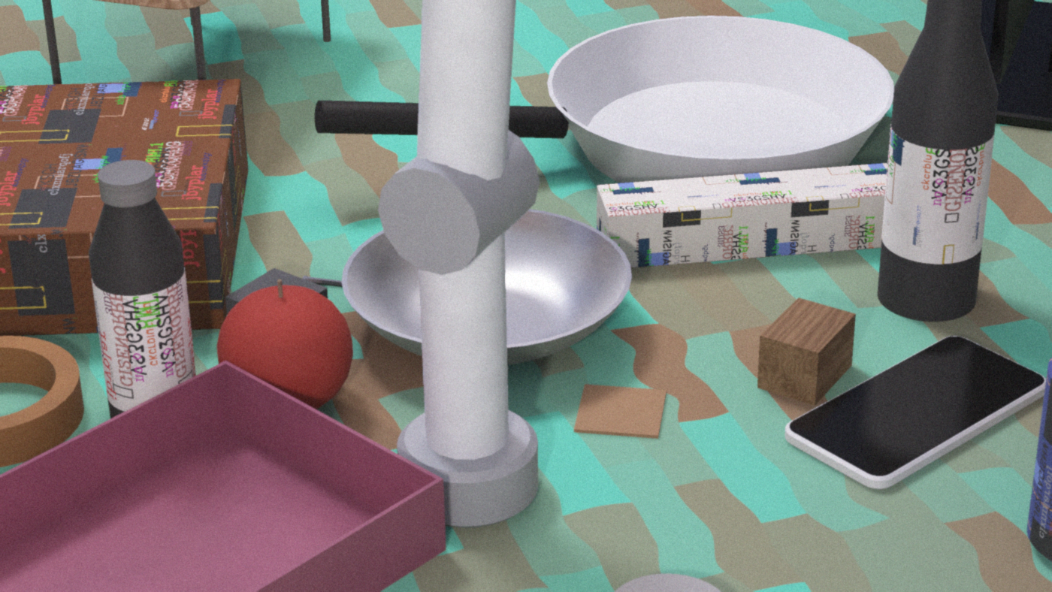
- Not the pixel distance, the real one: how far is the phone near (x=915, y=412) from the pan near (x=688, y=100)?
- approx 1.4 feet
- Find how much deeper the pan near (x=688, y=100) is than the tile near (x=621, y=411) in this image.
- The gap is 1.2 feet.
- Please report the distance between the lens and pixel (x=566, y=247).
- Pixel (x=566, y=247) sits about 4.3 feet away.
- Of pixel (x=137, y=214) and pixel (x=515, y=284), which lies nearer to the camera?
- Pixel (x=137, y=214).
- Pixel (x=71, y=79) — depth?
- It's 5.3 feet away.
